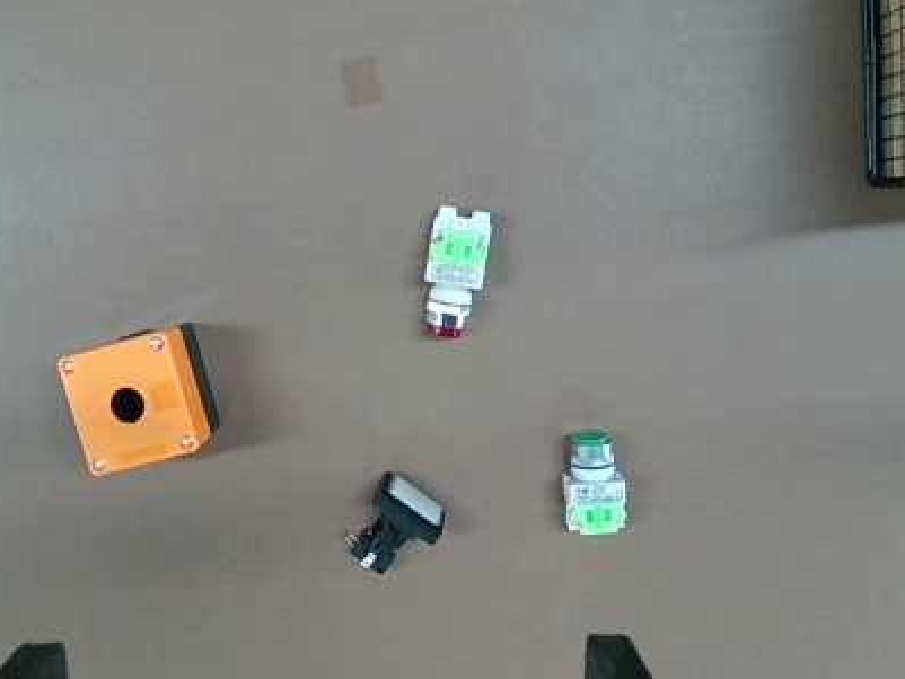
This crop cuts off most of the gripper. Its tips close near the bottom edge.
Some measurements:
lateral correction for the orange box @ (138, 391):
0.14 metres to the left.
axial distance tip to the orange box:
0.37 metres.
